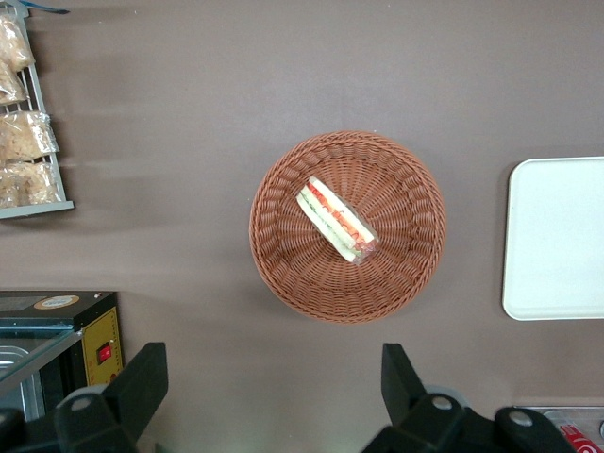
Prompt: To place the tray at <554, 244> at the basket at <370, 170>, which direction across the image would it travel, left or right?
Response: left

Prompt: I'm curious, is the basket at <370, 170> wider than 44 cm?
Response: no

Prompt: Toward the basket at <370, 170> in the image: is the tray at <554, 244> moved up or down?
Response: up

